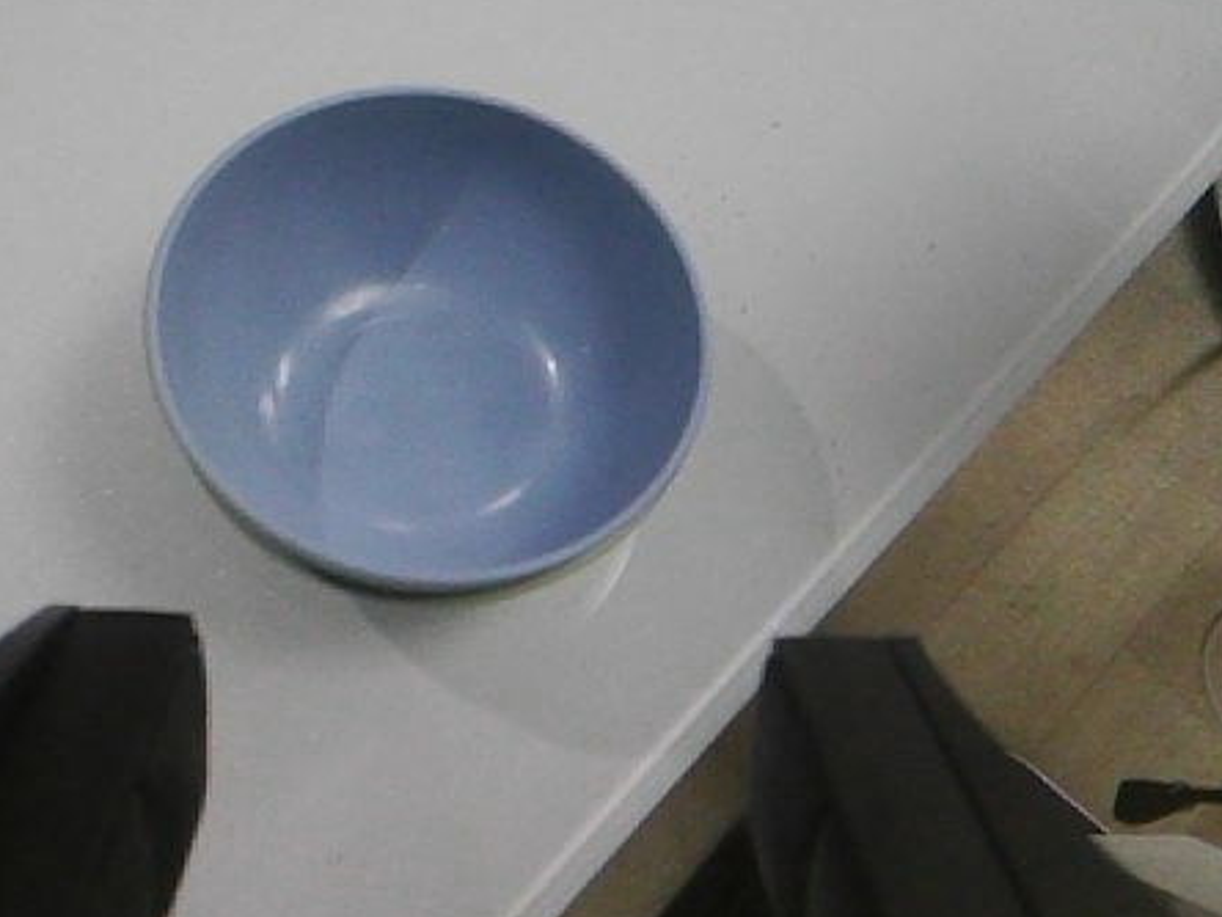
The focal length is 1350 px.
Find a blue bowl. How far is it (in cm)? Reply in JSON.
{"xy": [427, 342], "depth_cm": 37.4}
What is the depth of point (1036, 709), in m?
1.180
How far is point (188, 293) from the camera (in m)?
0.326
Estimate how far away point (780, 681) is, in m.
0.107
